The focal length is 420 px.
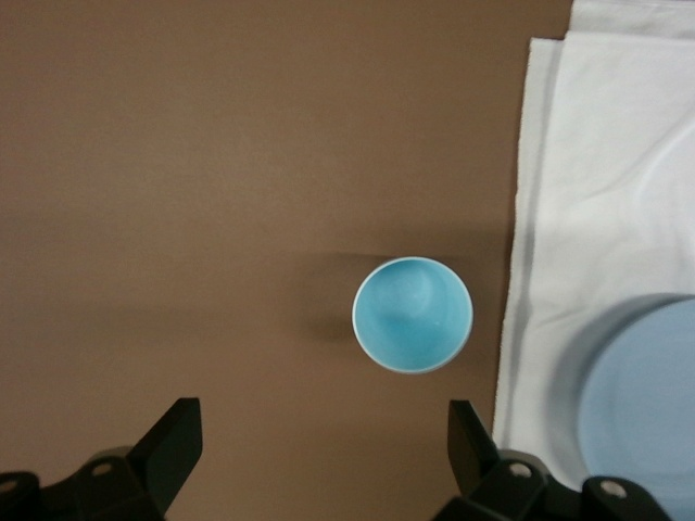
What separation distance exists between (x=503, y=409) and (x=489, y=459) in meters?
0.27

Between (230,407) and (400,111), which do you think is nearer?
(400,111)

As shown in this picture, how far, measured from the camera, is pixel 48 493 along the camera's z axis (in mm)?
102

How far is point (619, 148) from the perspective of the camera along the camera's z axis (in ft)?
1.09

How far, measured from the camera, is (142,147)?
332 mm

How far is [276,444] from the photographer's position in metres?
0.36

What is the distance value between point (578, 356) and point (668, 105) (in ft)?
0.69

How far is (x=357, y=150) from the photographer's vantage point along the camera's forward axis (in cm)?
33.3

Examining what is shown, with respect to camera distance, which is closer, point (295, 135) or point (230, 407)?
point (295, 135)

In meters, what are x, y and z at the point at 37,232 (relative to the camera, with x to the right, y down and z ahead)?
(-0.255, -0.026, 0.340)

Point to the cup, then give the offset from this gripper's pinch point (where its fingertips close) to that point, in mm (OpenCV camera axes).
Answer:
[412,316], offset (61, -20, 182)

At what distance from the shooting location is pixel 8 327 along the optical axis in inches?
13.69

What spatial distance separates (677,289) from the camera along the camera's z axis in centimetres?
34.4

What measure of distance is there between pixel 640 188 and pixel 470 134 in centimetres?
14.4

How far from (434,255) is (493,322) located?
2.97 inches

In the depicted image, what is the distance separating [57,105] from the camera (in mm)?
329

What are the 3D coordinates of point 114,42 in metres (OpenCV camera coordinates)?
(-0.184, -0.173, 0.324)
